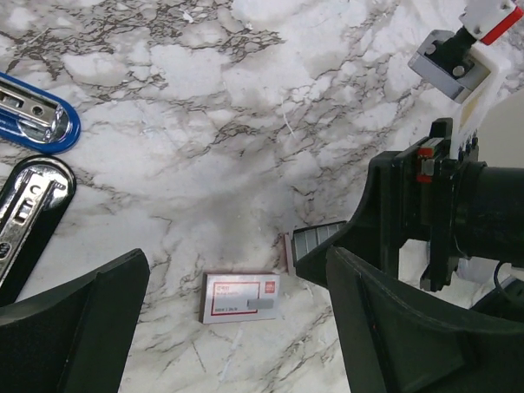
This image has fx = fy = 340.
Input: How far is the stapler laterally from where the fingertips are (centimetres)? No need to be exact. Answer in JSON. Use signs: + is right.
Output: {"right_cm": -13}
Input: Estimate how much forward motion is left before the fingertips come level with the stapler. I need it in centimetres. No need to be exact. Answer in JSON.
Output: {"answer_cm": 4}
